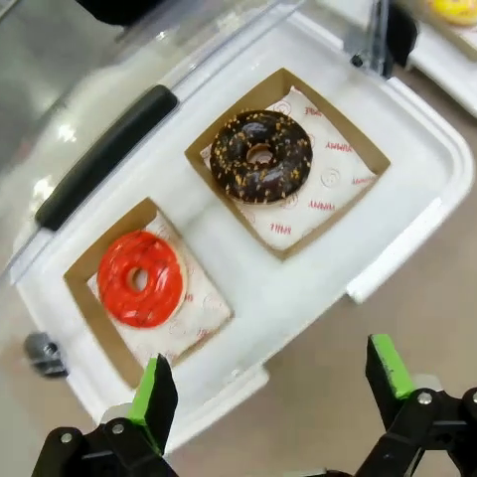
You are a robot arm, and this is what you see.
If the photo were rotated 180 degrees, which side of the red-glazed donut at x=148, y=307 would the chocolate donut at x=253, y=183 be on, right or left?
left
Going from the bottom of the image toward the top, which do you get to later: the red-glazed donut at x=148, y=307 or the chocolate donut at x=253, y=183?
the chocolate donut
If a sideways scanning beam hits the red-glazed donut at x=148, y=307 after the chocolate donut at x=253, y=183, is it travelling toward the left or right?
left
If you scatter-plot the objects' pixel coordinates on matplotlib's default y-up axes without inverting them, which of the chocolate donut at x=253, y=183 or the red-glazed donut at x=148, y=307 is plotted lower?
the chocolate donut
